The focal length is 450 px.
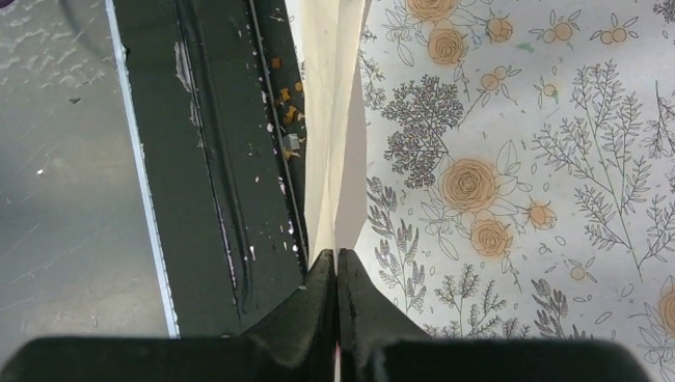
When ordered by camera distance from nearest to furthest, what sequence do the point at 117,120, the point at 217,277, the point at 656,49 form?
the point at 656,49 < the point at 217,277 < the point at 117,120

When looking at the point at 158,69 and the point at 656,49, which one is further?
the point at 158,69

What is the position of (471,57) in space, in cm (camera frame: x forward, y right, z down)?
(33.5, 10.0, -9.9)

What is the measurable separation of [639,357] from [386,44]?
11.38 inches

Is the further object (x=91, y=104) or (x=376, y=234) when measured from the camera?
(x=91, y=104)

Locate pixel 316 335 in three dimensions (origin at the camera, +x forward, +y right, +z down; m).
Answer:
(0.080, -0.004, 0.026)

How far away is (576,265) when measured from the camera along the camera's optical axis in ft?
1.028

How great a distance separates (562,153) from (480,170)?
0.189ft

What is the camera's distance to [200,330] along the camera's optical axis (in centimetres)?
37.2

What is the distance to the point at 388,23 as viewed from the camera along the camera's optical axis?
1.150 ft

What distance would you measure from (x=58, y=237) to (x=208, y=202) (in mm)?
155

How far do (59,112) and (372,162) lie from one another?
0.963 feet

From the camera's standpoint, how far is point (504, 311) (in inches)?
12.72

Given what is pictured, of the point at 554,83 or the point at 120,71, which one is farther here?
the point at 120,71

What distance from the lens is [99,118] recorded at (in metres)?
0.403

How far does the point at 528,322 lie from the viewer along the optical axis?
0.319 metres

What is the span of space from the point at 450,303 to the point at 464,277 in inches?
0.88

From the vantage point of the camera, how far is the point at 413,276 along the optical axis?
33.9 centimetres

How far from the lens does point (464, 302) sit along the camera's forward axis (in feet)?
1.082

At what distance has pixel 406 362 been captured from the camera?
1.27 inches

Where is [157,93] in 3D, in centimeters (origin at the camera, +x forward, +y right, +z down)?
(38.9, -15.5, -8.3)

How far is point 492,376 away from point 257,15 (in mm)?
387

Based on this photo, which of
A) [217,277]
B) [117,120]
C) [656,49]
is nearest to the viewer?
[656,49]
